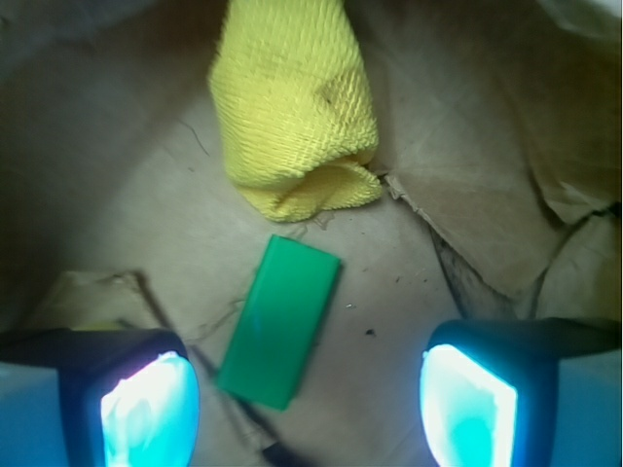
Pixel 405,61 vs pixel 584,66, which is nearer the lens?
Pixel 584,66.

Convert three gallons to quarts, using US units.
12 quarts

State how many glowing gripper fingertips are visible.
Two fingertips

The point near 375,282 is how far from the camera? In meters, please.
0.135 meters.

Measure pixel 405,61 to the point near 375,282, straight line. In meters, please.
0.097 meters.

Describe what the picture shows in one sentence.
A green rectangular block and a piece of yellow ribbed fabric lie on a creased brown papery surface, with two glowing gripper fingertips at the bottom corners.

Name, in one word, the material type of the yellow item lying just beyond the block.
Fabric

